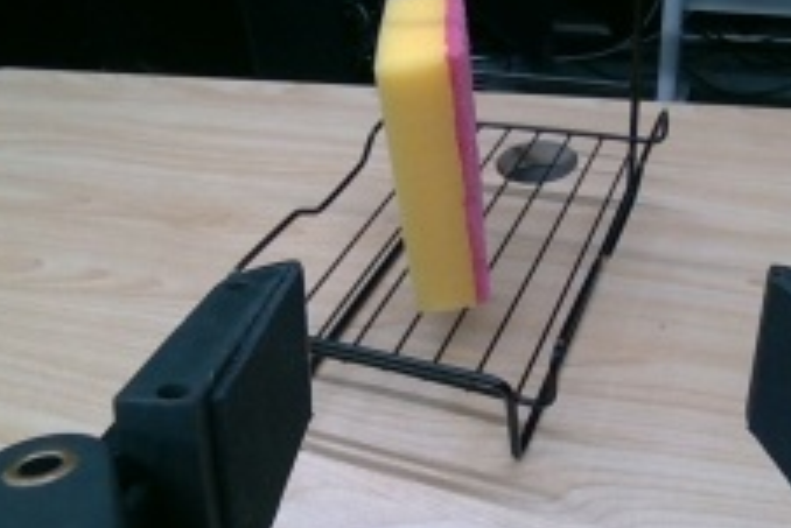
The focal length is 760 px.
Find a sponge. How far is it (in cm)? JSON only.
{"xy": [425, 85], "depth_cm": 25.2}
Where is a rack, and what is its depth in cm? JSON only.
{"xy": [488, 351], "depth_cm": 34.3}
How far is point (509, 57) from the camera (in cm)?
180.3
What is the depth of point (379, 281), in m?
0.39
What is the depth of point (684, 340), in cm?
33.5
